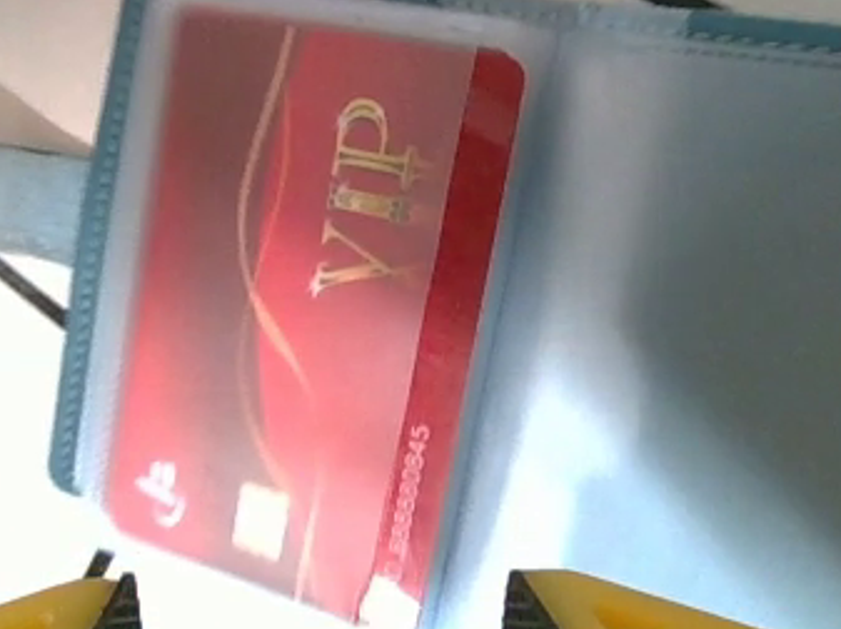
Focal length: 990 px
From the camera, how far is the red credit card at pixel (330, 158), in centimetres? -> Approx. 14 centimetres.
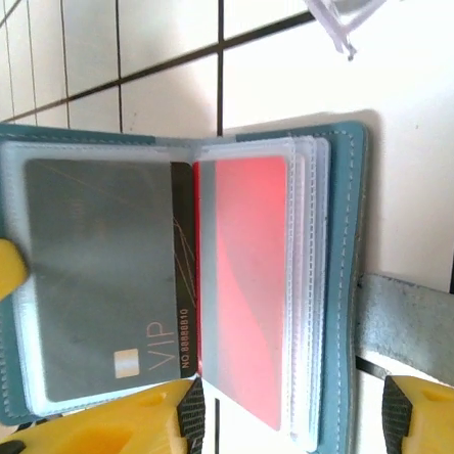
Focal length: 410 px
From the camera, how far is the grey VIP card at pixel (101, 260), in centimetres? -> Approx. 15 centimetres.
